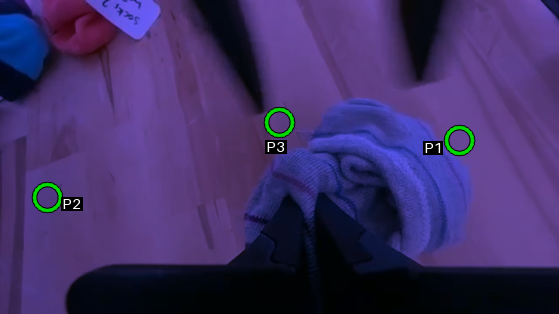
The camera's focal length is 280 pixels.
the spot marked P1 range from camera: 158 millimetres
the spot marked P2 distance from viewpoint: 188 millimetres
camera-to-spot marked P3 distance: 180 millimetres
